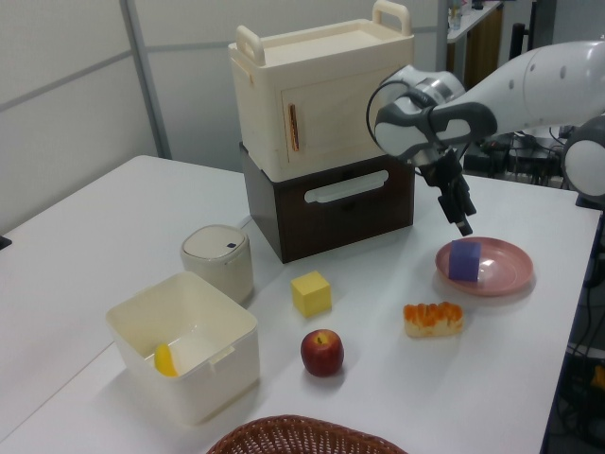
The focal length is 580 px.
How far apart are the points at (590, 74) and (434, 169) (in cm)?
44.1
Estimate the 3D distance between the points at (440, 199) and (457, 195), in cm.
5.1
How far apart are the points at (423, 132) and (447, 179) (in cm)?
22.3
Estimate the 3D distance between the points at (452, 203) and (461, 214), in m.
0.038
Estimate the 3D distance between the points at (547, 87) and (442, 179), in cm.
39.3
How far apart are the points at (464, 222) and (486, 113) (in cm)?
35.0
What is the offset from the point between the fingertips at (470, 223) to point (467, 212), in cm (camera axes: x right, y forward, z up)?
0.5, 3.7, 2.4
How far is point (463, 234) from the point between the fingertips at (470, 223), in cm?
5.7
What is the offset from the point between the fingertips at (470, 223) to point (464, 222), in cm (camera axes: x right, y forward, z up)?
-2.7, -5.5, 0.2
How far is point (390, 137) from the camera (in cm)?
97.9
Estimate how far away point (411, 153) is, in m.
0.987
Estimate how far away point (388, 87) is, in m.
1.070
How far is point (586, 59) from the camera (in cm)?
70.3
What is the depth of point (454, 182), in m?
1.158
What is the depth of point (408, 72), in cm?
105.7
